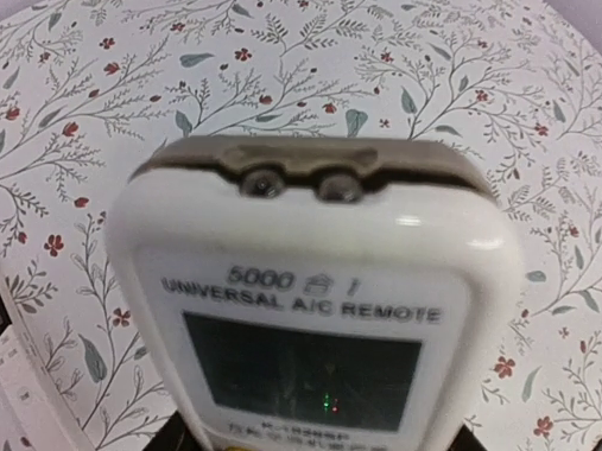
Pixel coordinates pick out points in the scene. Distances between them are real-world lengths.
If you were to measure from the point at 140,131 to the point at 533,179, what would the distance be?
1.167 feet

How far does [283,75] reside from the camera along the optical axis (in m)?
0.350

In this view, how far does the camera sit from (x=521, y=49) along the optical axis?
0.419m

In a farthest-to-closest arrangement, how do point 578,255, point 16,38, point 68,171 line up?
point 16,38
point 578,255
point 68,171

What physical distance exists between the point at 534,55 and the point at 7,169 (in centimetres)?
58.7

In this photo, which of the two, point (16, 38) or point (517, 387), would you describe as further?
point (16, 38)

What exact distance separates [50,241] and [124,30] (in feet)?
0.755

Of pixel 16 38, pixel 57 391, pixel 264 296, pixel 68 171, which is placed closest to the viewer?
pixel 264 296

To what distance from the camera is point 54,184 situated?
0.930ft

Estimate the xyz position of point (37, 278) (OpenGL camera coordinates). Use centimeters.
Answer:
(-19.4, -4.1, -25.4)

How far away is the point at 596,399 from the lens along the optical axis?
260 mm

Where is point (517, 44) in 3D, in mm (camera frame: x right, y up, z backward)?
(270, 224, -421)

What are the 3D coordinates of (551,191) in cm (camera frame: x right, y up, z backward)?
(23.9, 3.0, -33.5)

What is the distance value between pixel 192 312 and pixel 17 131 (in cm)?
36.2

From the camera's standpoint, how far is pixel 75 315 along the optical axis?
0.249m

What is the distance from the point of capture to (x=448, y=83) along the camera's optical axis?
1.219ft

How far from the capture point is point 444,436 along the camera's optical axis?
0.182ft

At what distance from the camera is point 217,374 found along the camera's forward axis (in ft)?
0.175

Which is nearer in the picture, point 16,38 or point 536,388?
point 536,388

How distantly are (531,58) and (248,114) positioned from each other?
357mm

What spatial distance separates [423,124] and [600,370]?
277 millimetres

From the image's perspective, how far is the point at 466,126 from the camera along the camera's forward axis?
35.2 centimetres

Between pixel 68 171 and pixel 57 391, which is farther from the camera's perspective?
pixel 68 171
